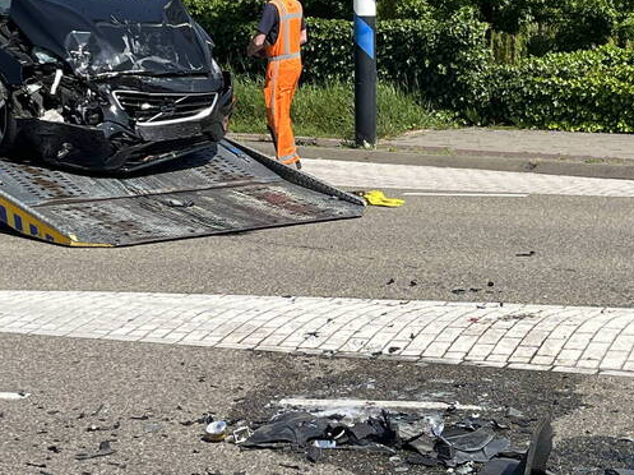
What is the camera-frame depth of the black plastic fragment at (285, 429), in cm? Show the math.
Edges: (243, 439), (329, 437)
Real size parallel to the image plane: about 35.2 cm
Size in pixels = sqrt((329 - 243)^2 + (439 - 437)^2) = 86 px
Focal length: about 1560 px
Depth = focal length * real size / size in pixels = 1560 * 35.2 / 86 = 638.5 cm
